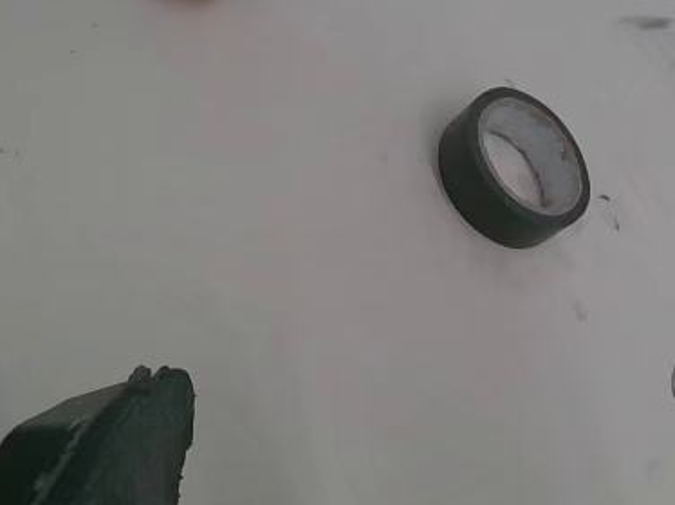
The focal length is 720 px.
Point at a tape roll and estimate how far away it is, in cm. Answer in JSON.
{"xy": [506, 112], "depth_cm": 23.5}
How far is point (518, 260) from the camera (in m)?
0.228
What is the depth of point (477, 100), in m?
0.224
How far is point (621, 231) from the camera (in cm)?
26.3
